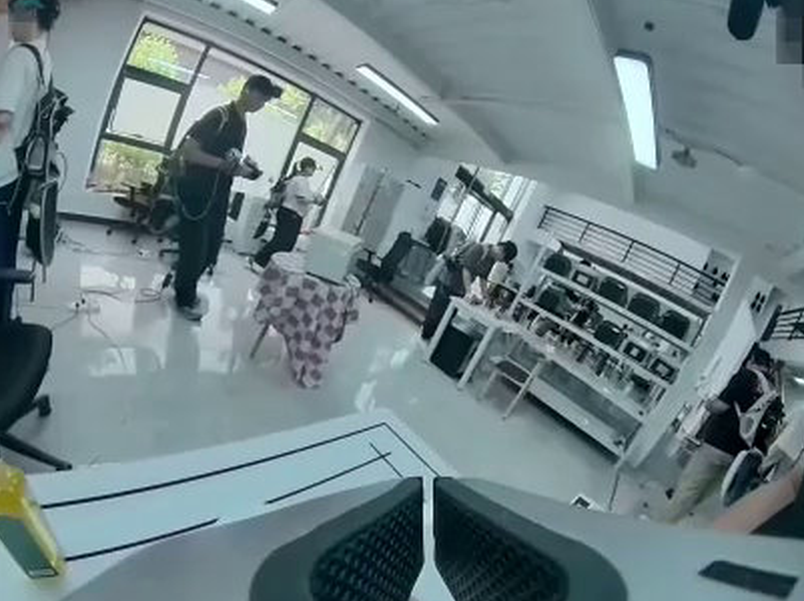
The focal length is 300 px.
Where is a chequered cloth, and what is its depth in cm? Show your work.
Location: (311, 309)
Edge pixels: (258, 294), (340, 340)
Apparent span = √((340 − 258)² + (340 − 294)²) = 94 px
Physical span ≈ 61.3 cm
Depth = focal length × physical span ÷ apparent span = 300 × 61.3 ÷ 94 = 195.6 cm
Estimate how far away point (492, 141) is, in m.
3.804
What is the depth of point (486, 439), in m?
2.514
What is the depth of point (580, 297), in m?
3.583
